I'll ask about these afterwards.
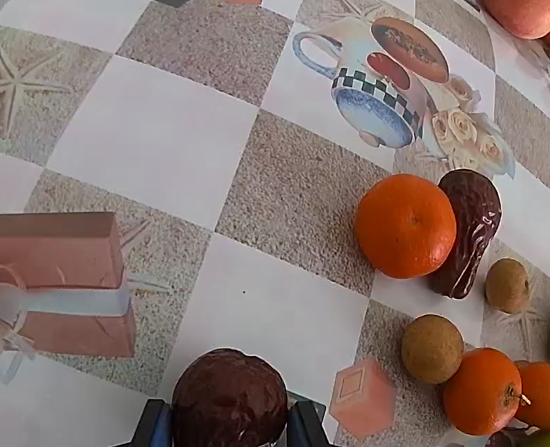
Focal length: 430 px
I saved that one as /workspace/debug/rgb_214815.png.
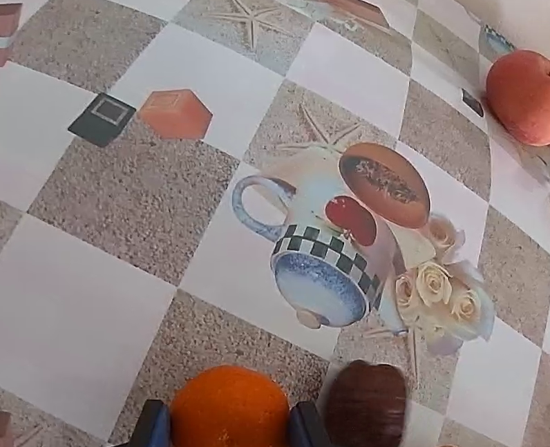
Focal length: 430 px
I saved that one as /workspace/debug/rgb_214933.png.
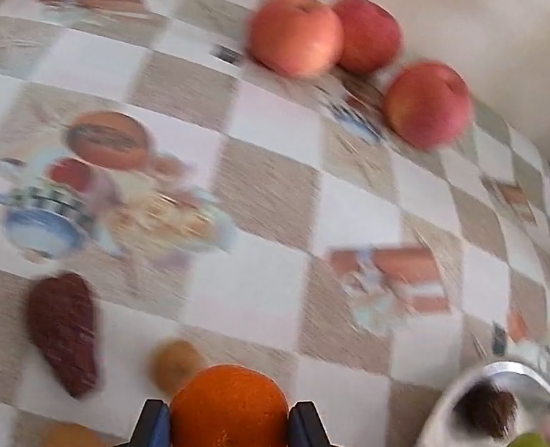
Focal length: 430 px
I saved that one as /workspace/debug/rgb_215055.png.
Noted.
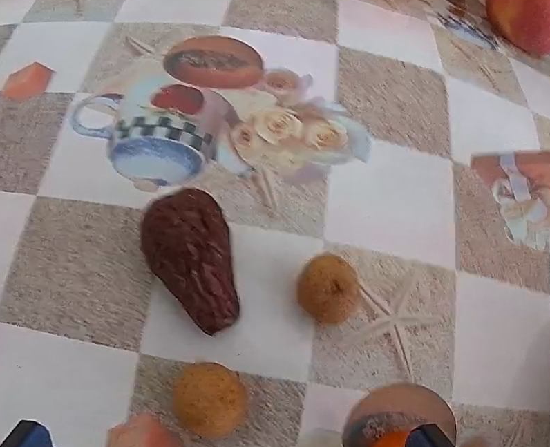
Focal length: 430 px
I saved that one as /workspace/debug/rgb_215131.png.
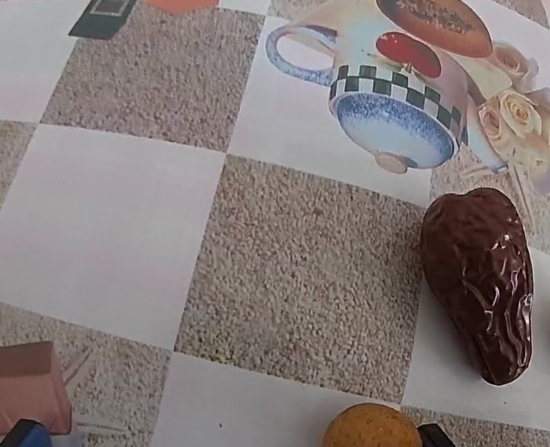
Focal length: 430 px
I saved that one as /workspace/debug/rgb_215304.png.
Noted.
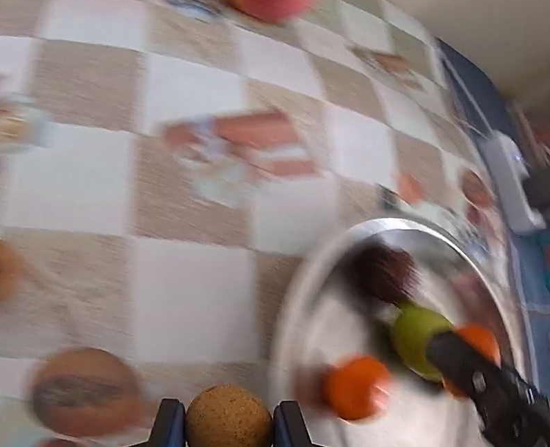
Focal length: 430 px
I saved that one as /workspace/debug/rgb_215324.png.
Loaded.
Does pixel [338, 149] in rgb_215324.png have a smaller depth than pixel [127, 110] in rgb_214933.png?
no
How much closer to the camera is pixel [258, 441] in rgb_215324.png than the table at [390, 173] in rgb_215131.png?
10.4 centimetres
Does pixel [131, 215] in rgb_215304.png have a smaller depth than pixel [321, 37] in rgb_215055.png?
yes
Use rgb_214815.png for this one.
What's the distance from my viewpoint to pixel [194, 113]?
16.7 centimetres
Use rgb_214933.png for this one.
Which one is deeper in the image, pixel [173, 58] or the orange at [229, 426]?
pixel [173, 58]
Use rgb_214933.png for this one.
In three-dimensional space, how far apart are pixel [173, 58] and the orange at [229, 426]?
16.7 centimetres
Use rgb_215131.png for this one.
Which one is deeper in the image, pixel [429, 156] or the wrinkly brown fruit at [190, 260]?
pixel [429, 156]
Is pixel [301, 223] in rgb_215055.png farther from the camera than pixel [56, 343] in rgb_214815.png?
yes
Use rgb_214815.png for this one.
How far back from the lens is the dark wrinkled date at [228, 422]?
10.5 centimetres
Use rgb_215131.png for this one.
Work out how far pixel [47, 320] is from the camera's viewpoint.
15.3 centimetres
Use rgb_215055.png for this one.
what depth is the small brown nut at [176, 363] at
17.3 centimetres
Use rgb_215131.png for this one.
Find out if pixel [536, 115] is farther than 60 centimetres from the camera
no
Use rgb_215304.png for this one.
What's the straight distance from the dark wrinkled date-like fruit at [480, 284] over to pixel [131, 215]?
10.0 centimetres
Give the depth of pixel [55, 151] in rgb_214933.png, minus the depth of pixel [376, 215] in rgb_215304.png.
2.6 centimetres
